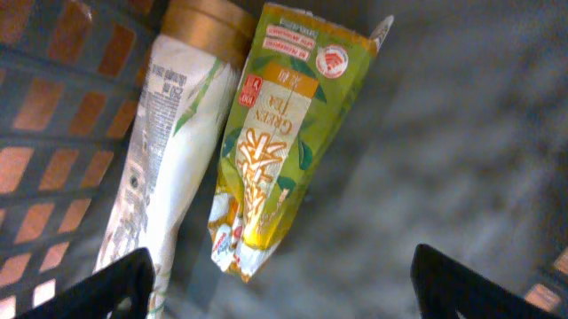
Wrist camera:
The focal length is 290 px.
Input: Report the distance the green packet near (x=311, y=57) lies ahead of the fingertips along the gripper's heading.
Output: 5.7 centimetres
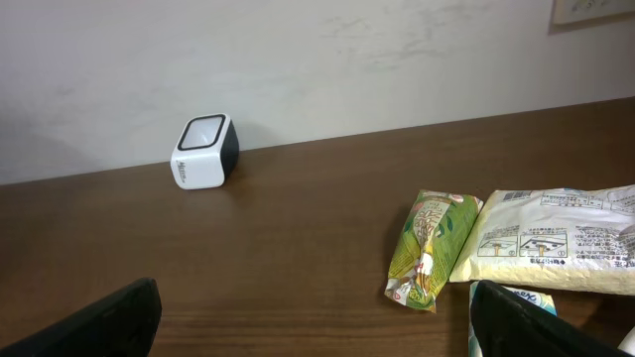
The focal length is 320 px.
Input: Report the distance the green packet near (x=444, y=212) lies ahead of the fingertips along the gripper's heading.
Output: 18.8 centimetres
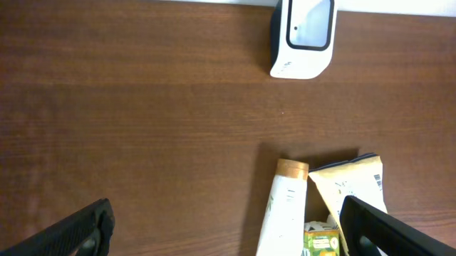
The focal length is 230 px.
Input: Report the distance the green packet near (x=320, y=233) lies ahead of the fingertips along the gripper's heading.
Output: 16.6 centimetres
